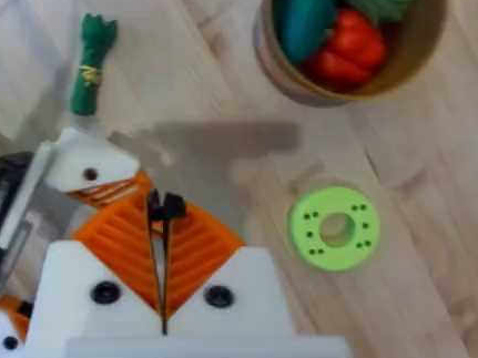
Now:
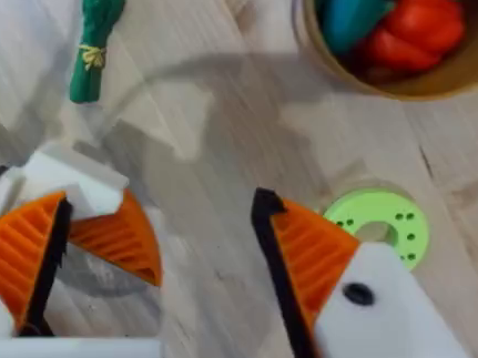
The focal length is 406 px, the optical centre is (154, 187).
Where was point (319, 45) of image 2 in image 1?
[280, 58]
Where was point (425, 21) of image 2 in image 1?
[355, 42]
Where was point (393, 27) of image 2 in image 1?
[333, 47]
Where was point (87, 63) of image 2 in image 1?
[86, 81]
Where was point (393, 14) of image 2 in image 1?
[331, 38]
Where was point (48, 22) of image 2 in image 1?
[51, 48]
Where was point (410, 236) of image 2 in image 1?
[365, 225]
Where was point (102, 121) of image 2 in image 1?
[98, 132]
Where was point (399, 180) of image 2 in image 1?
[351, 177]
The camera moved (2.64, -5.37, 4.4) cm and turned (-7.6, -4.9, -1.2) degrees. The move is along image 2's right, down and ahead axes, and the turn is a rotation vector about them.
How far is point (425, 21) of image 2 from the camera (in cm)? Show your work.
Match in image 1: (355, 42)
Lens distortion: small
Without the rotation = (355, 42) rotated by (7.6, 4.9, 1.2) degrees = (418, -26)
Parallax in y = -26 - 21 = -47 px
Pixels from centre = -26 - 187 = -213 px
Depth = (focal length * move down - pixels from centre * move ahead) / parallax = (406 * (-5.37) - (-213) * 4.4) / (-47) = (-2180.22 - (-937.2)) / (-47) = -1243.02 / (-47) = 26.4 cm
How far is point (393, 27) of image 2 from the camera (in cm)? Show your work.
Match in image 1: (333, 47)
Lens distortion: small
Without the rotation = (333, 47) rotated by (7.6, 4.9, 1.2) degrees = (392, -20)
Parallax in y = -20 - 27 = -47 px
Pixels from centre = -20 - 187 = -207 px
Depth = (focal length * move down - pixels from centre * move ahead) / parallax = (406 * (-5.37) - (-207) * 4.4) / (-47) = (-2180.22 - (-910.8)) / (-47) = -1269.42 / (-47) = 27.0 cm
